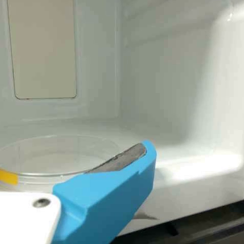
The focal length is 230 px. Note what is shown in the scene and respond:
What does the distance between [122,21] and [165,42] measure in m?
0.110

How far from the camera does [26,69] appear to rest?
330 mm

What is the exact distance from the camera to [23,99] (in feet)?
1.117

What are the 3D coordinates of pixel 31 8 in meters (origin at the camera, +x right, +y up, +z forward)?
(-0.121, 0.150, 0.305)

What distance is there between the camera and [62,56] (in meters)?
0.336

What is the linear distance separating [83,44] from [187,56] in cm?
17.1

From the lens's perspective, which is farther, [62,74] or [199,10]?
[62,74]

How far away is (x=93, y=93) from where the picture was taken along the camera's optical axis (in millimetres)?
366

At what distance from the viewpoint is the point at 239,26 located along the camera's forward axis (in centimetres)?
17.4

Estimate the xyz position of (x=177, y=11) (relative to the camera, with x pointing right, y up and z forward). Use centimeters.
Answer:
(5.6, 11.1, 23.6)

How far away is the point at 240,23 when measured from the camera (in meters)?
0.173

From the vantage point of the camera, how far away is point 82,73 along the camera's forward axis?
13.88 inches

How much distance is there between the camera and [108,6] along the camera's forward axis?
0.333 metres

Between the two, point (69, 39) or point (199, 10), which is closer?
point (199, 10)

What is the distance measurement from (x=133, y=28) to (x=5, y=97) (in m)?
0.208

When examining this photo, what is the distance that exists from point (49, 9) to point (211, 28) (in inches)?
8.62
